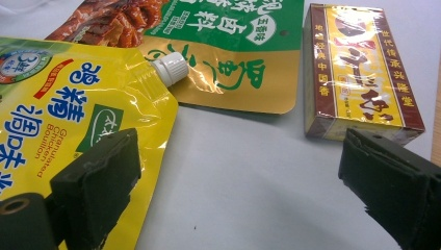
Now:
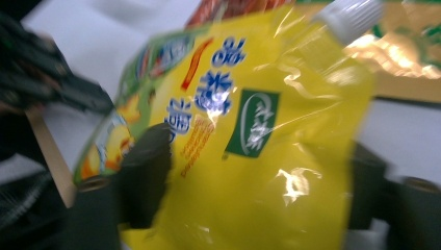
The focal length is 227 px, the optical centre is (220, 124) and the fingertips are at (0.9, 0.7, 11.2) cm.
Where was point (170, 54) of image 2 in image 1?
[18, 61]
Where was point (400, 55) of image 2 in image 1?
[204, 78]
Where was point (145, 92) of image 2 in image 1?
out of view
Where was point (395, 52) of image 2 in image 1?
[202, 76]
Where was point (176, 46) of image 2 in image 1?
[28, 56]
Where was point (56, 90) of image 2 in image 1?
out of view
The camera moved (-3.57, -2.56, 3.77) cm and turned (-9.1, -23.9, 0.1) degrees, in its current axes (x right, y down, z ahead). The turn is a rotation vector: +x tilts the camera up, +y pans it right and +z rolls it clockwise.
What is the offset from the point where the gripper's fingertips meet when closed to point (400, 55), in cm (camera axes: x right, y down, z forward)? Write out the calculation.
Match in image 1: (204, 78)
Lens distortion: small
Without the rotation = (204, 78) rotated by (9.1, 23.9, -0.1) degrees = (304, 34)
Shift in x = 304 − 400 = -96 px
Pixels from centre = 304 − 220 = 84 px
Depth = (focal length × move right − pixels from centre × move ahead) / shift = (227 × (-3.57) − 84 × 3.77) / (-96) = (-810.39 − 316.68) / (-96) = -1127.07 / (-96) = 11.7 cm
Right of the camera = (x − centre x) × depth / focal length = (400 − 220) × 11.7 / 227 = 9.3 cm
Down from the camera = (y − centre y) × depth / focal length = (55 − 124) × 11.7 / 227 = -3.6 cm
From the fingertips = (right, down, depth) − fingertips = (9.3, -3.6, 11.7) − (0.9, 0.7, 11.2) = (8.4, -4.3, 0.5) cm
If I closed now, would that point be between the fingertips? no
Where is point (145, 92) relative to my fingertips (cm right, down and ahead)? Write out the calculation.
Match in image 1: out of view, so can't triangulate
Depth by eye ≈ 15.2 cm
Right of the camera = (x − centre x) × depth / focal length = (145 − 220) × 15.2 / 227 = -5.0 cm
Down from the camera = (y − centre y) × depth / focal length = (92 − 124) × 15.2 / 227 = -2.1 cm
From the fingertips = (right, down, depth) − fingertips = (-5.0, -2.1, 15.2) − (0.9, 0.7, 11.2) = (-5.9, -2.8, 4.0) cm
If I closed now, would that point be between the fingertips? no
